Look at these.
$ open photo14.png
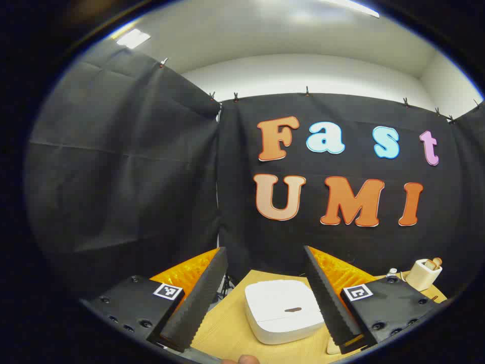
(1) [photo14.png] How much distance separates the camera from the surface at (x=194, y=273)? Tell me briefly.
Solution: The surface at (x=194, y=273) is at a depth of 3.5 in.
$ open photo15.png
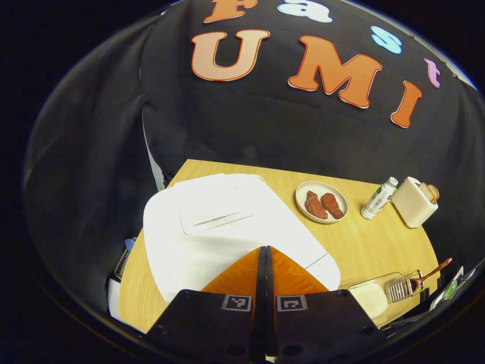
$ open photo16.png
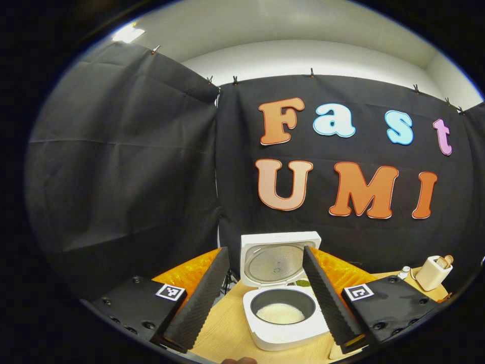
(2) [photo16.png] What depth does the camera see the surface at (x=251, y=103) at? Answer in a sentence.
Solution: The distance between the lens and the surface at (x=251, y=103) is 37.4 in.
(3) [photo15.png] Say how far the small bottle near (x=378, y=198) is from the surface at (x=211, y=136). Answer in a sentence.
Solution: The real-world distance between the small bottle near (x=378, y=198) and the surface at (x=211, y=136) is approximately 28.7 in.
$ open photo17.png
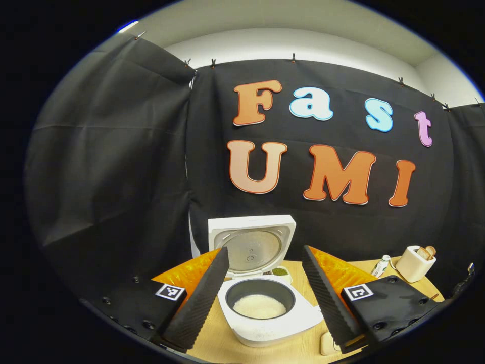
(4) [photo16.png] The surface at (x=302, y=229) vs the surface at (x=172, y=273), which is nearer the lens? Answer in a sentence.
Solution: Of the surface at (x=302, y=229) and the surface at (x=172, y=273), the lower depth value goes to the surface at (x=172, y=273).
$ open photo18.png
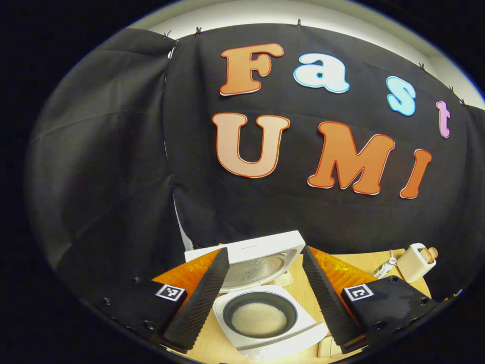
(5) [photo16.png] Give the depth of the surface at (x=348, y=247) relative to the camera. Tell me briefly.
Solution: The depth of the surface at (x=348, y=247) is 26.5 in.
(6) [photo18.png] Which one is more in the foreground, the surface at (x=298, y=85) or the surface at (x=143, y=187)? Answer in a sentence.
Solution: Looking at the surface at (x=298, y=85) and the surface at (x=143, y=187), the camera sits closer to the surface at (x=298, y=85).
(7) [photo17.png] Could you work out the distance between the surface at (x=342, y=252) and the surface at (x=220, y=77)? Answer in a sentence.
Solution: The surface at (x=342, y=252) and the surface at (x=220, y=77) are 57.0 in apart.
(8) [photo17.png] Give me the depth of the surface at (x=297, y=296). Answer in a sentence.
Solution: The camera sees the surface at (x=297, y=296) at a depth of 14.1 in.
